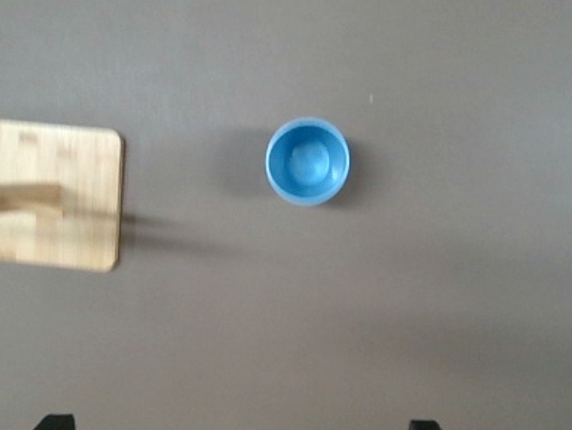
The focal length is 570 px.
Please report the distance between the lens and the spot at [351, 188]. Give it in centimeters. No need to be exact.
Its depth is about 64 cm.
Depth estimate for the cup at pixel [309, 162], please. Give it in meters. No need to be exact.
The depth is 0.63 m.
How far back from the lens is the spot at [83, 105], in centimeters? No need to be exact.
Around 65 cm.
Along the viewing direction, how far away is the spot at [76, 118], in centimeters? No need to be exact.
Looks like 65 cm.
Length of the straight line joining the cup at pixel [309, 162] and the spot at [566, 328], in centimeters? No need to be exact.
roughly 35 cm
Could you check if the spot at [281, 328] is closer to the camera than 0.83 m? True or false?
True
